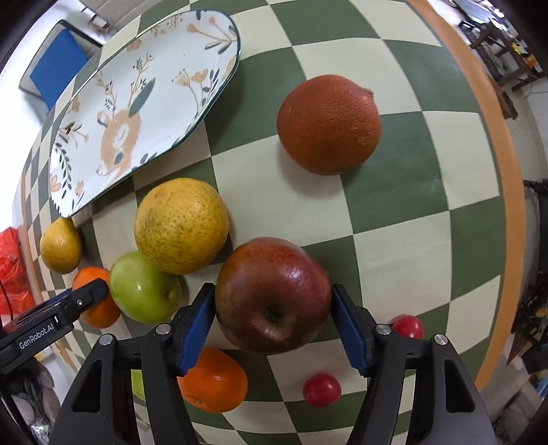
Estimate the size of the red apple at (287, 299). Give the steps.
True size ≈ 5.7 cm
Edges: (215, 286), (330, 308)
Apparent size = √((330 - 215)² + (308 - 286)²) = 117 px
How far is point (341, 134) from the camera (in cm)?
8.0
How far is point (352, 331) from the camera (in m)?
0.078
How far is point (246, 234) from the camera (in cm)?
14.1
